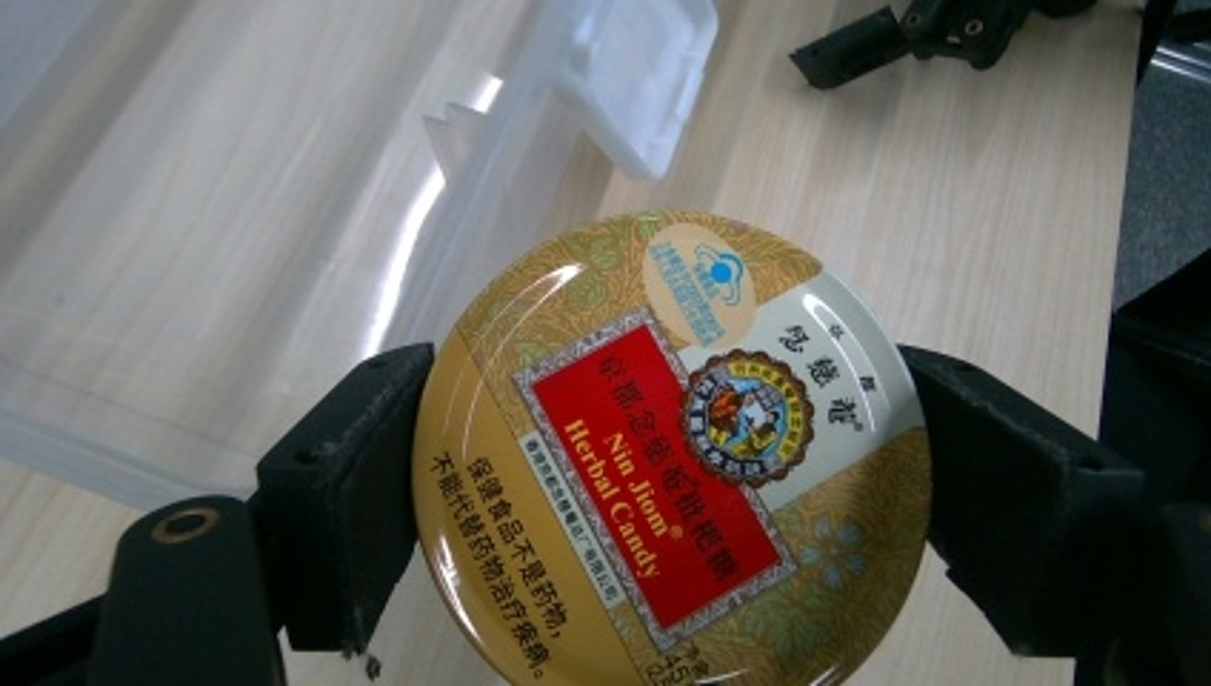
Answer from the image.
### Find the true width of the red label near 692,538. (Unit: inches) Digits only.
0.5

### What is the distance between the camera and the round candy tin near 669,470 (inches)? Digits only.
3.1

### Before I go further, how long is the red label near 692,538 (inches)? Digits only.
1.3

